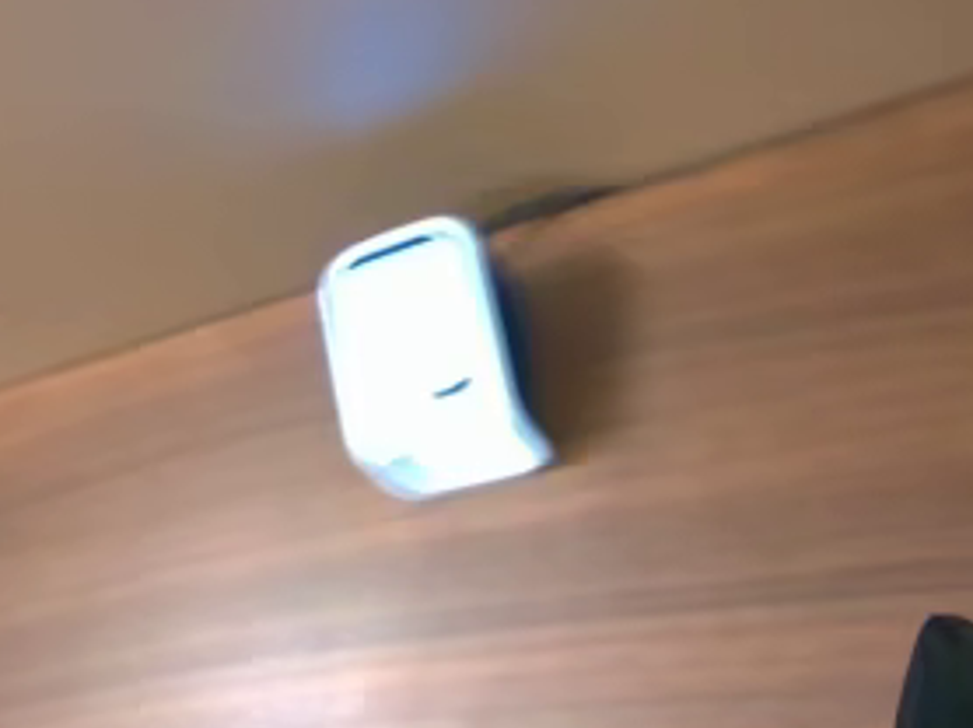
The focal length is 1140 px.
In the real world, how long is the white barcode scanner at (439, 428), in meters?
0.137 meters
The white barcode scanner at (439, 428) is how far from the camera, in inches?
22.1 inches
